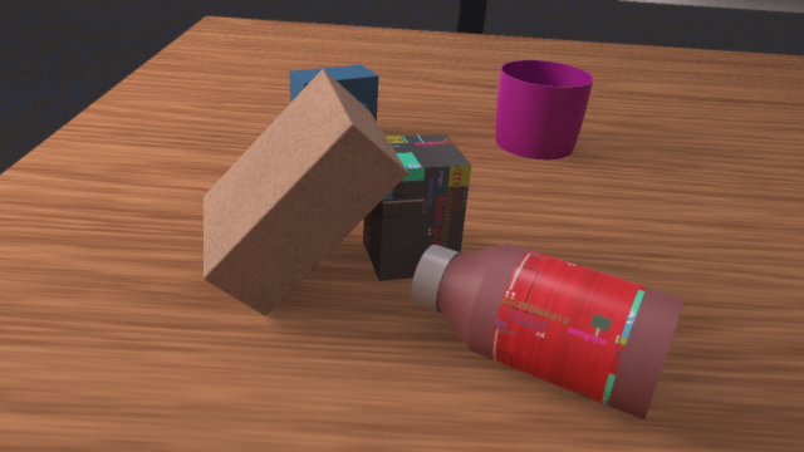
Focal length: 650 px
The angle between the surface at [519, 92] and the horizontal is 89°.
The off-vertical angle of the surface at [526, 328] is 21°.
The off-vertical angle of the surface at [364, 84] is 1°.
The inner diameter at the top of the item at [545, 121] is 7.0 centimeters.
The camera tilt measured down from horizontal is 30°.
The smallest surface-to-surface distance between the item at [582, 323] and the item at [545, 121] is 20.7 centimeters.
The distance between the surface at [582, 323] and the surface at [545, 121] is 26.5 centimeters.
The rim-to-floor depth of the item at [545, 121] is 5.5 centimeters.
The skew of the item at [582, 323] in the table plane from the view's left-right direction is 29°.
